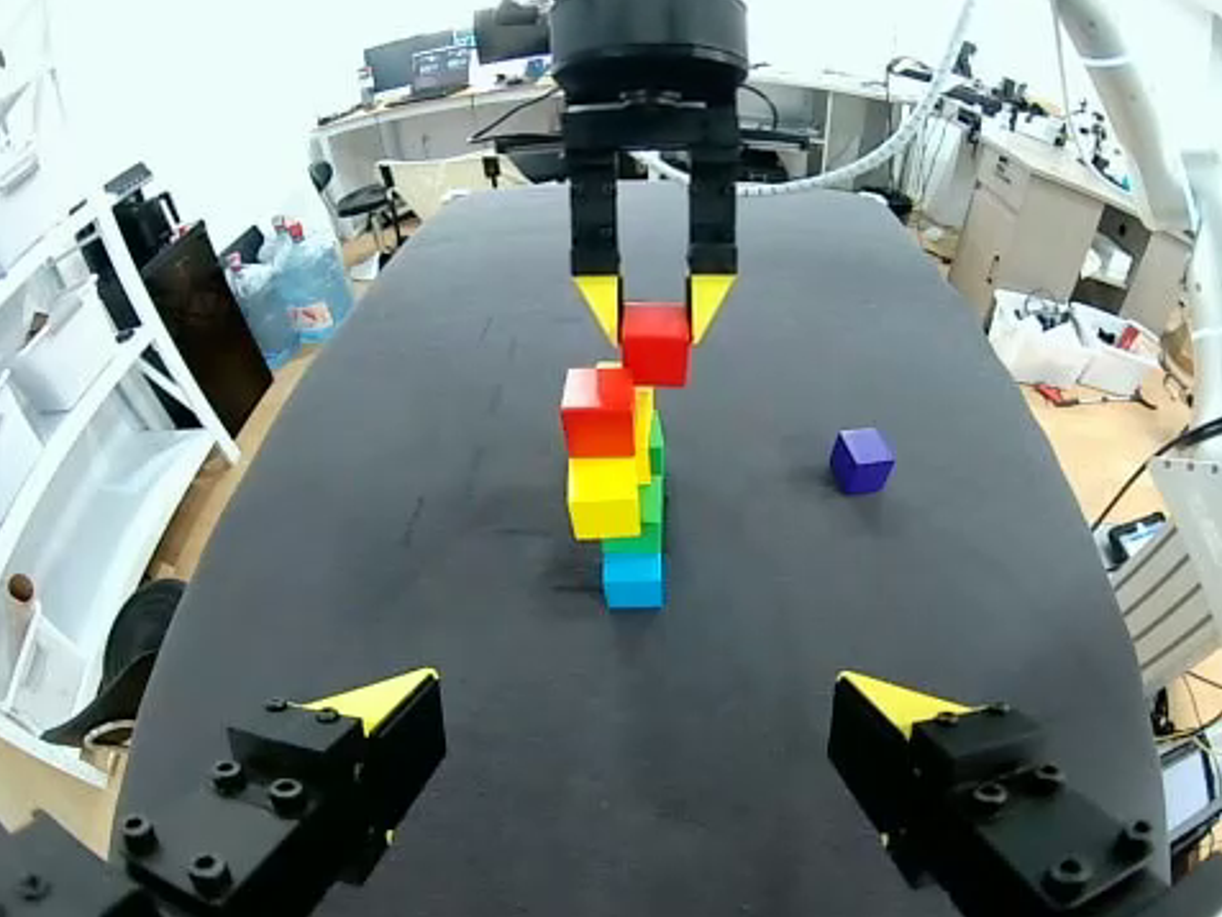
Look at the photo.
Which direction, right or left, gets the purple cube at 862,459 over to the yellow cube at 600,495? Left.
The purple cube at 862,459 doesn't move. Which way, right or left, does the red cube at 651,324 need to travel in the image to reach it? Right.
In the camera's frame, what displacement brings the purple cube at 862,459 to where the blue cube at 636,585 is? Give left/right, up/down and forward/back. Answer in centimeters. Left by 14.1 centimeters / down by 6.7 centimeters / back by 4.1 centimeters.
Does the yellow cube at 600,495 stay within the width that fits between gripper fingers opened to 6.9 centimeters? Yep.
Hey, quick question: would the red cube at 651,324 be too wide for the gripper if the fingers open to 1 centimeter? Yep.
The direction from the yellow cube at 600,495 to the red cube at 651,324 in the image: down or up? Up.
